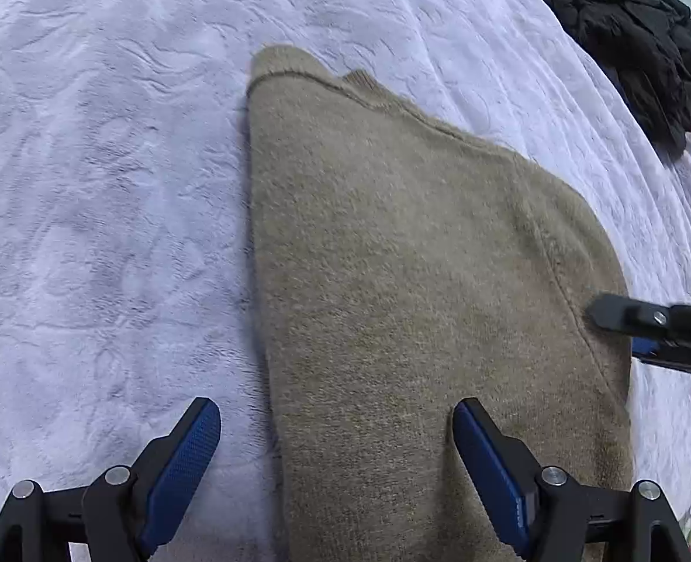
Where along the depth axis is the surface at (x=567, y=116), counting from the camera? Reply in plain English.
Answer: I'd estimate 31.8 centimeters.
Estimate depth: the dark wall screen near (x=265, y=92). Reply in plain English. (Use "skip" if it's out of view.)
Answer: skip
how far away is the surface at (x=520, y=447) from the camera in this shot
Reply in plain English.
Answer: I'd estimate 8.2 centimeters.
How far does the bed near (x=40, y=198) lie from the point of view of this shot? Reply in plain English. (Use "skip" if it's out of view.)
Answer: The bed near (x=40, y=198) sits about 11.4 centimeters away.
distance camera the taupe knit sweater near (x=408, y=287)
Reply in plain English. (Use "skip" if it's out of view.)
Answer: It's about 13.0 centimeters away.
